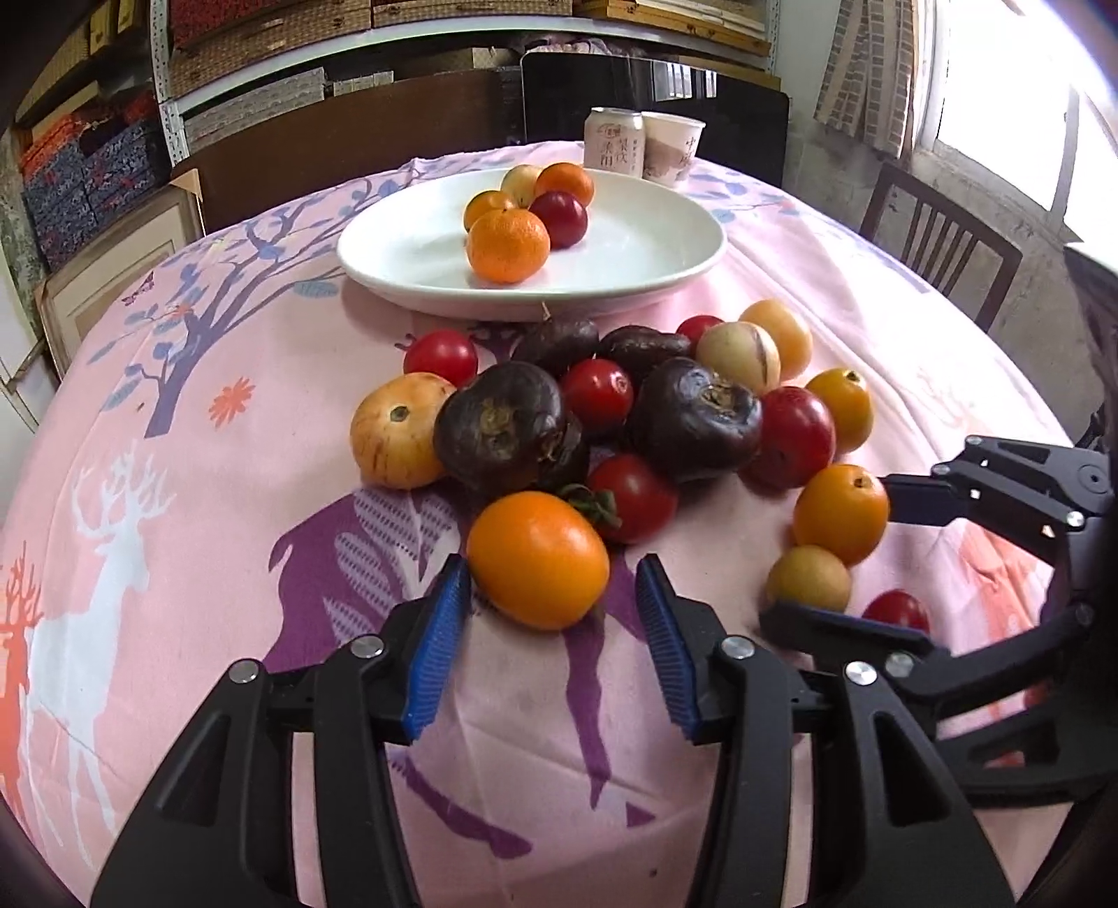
Q1. Of the statements the orange fruit at pixel (539, 559) is nearer or the paper cup is nearer, regarding closeness to the lens, which one is an error?
[A] the orange fruit is nearer
[B] the paper cup is nearer
A1. B

Q2. With a depth crop keeping only points closer than some threshold, which of the paper cup or the orange fruit at pixel (539, 559) could be kept while the other is removed?
[A] the orange fruit
[B] the paper cup
A2. A

Q3. Working up from the photo's lower edge, would the paper cup be met sooner than the orange fruit at pixel (539, 559)?
[A] no
[B] yes
A3. A

